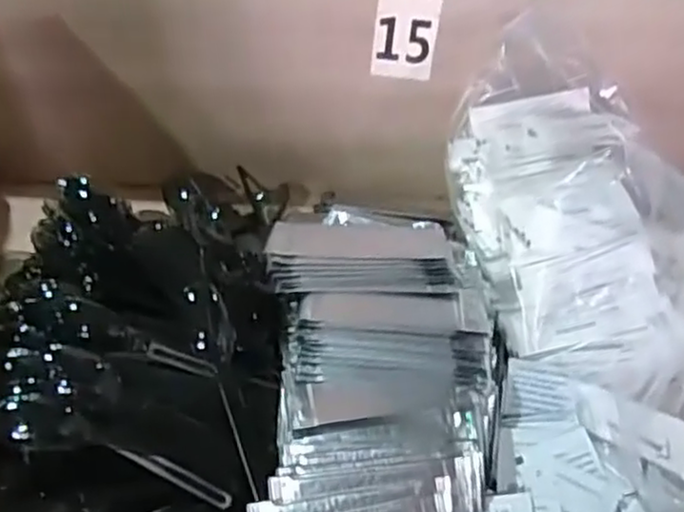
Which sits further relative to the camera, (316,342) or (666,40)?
(666,40)

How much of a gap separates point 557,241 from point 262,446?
0.24 meters

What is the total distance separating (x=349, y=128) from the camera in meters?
0.67

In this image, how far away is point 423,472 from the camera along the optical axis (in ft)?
1.44

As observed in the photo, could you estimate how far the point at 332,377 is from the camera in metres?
0.45

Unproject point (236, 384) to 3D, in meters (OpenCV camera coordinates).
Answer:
(-0.066, 0.081, 0.452)

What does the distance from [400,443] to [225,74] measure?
1.150 feet

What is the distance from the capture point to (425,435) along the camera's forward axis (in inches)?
17.39

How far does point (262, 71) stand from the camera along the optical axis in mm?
632

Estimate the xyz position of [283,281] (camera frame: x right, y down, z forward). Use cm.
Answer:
(-3.9, 1.7, 48.3)

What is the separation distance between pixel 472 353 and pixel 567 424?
0.08m

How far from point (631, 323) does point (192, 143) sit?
0.40 metres

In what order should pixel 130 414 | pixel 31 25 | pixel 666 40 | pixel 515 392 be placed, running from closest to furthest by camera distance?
pixel 130 414 < pixel 515 392 < pixel 31 25 < pixel 666 40

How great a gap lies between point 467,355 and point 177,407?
0.18 meters

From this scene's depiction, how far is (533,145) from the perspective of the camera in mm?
541

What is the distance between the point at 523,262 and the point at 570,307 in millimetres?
45

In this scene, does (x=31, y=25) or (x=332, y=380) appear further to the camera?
(x=31, y=25)

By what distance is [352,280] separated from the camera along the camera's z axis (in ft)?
1.60

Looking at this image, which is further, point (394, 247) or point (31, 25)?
point (31, 25)

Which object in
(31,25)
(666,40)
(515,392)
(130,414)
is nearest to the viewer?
(130,414)

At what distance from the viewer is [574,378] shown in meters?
0.48

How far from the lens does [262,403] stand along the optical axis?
452 mm

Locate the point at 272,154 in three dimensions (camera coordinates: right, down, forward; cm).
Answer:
(-6.3, -9.2, 67.5)
